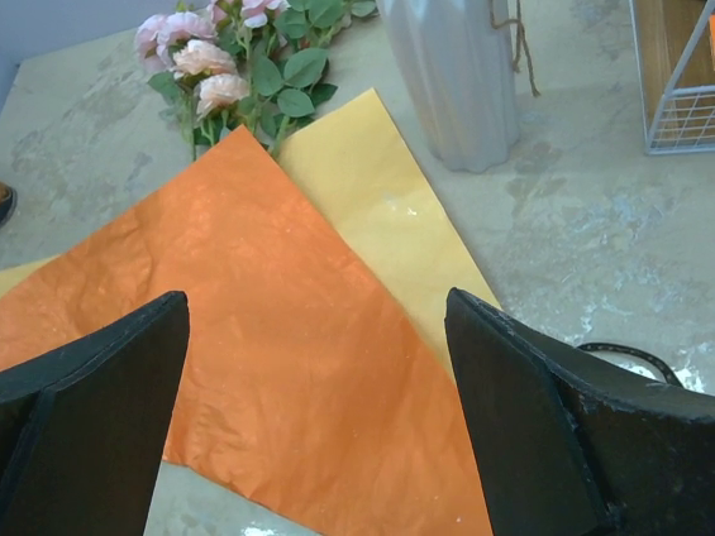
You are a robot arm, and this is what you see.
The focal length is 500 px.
Input: With the gripper camera view in mind, would the peach rose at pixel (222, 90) be wider than 50 mm? Answer in JSON.
Output: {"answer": false}
Input: Which horizontal direction should the peach rose be moved so that it is in the centre of the image, not off to one side? Answer in JSON.
Output: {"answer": "right"}
Input: From the peach rose, is the orange paper at pixel (317, 408) down or up in the frame? Answer in JSON.
Output: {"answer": "down"}
